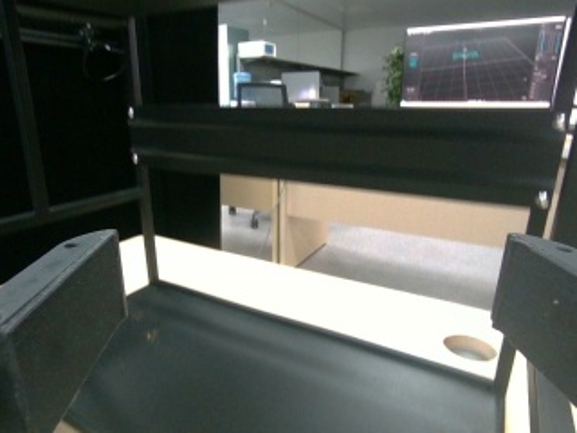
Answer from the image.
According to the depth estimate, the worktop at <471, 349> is three hundred eighty-seven millimetres from the camera.
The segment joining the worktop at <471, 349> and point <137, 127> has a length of three hundred seventy-five millimetres.
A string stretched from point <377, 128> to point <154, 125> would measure one hundred ninety millimetres.
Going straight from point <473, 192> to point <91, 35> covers one thousand four hundred three millimetres.
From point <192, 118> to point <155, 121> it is thirty-nine millimetres.
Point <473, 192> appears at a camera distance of two hundred twenty-five millimetres.
